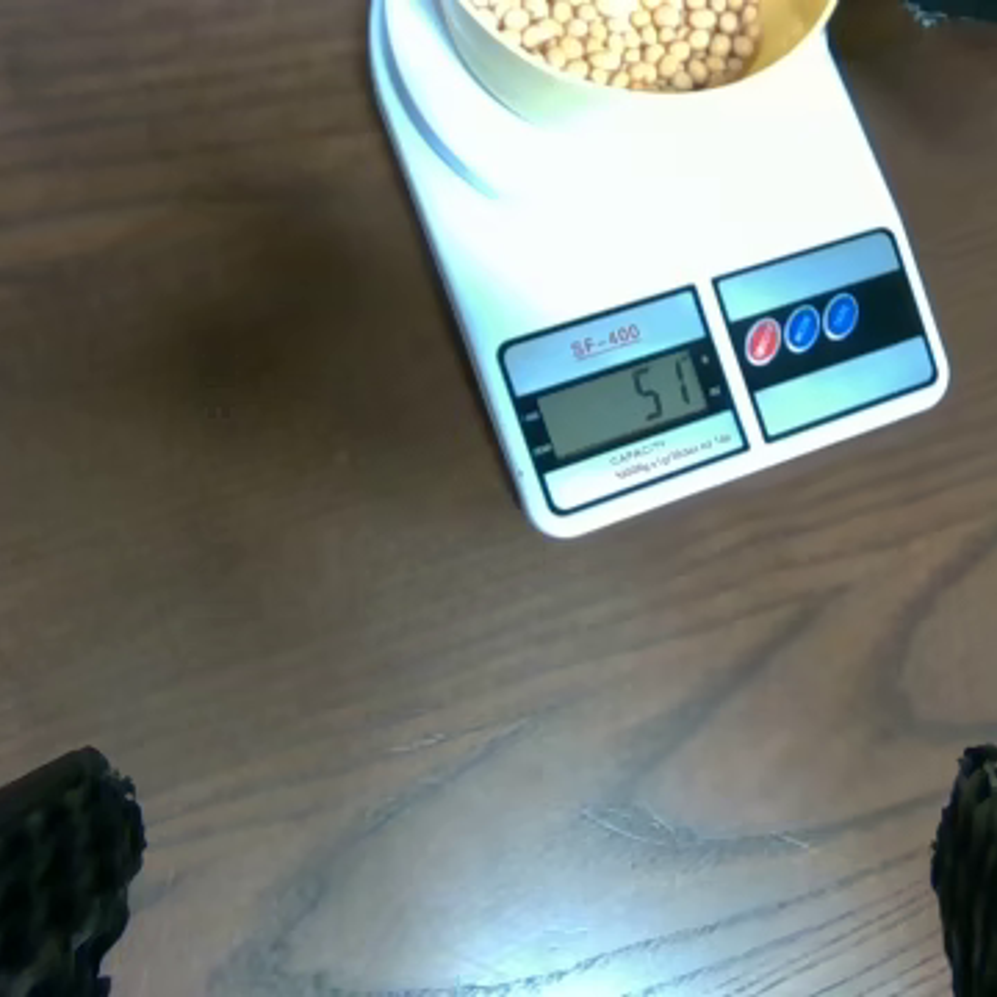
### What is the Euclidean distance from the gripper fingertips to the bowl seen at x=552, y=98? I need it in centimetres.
19.2 centimeters

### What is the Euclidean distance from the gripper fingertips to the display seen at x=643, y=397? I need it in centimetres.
19.8 centimeters

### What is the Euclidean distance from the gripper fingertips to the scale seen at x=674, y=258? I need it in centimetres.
22.0 centimeters

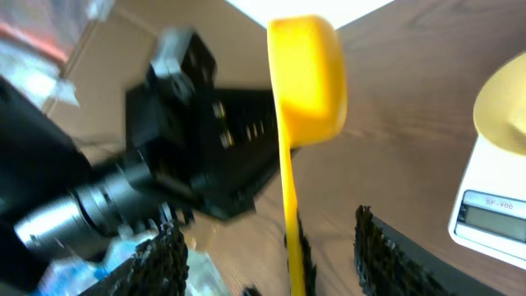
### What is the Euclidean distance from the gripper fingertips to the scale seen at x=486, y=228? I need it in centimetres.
30.5 centimeters

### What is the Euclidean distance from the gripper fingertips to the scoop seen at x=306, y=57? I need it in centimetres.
7.1 centimeters

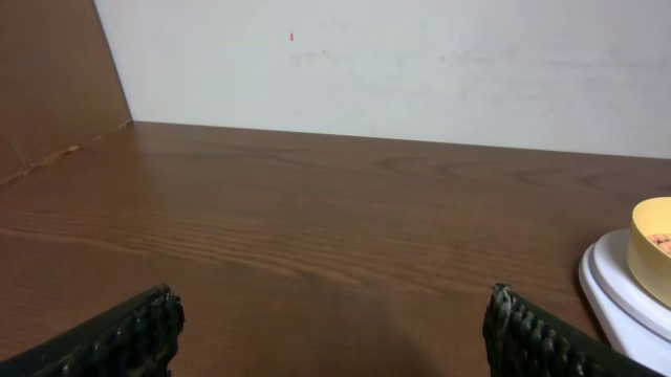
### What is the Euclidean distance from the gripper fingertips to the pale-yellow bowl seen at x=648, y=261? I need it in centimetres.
28.2 centimeters

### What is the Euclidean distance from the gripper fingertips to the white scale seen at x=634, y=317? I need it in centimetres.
28.4 centimeters

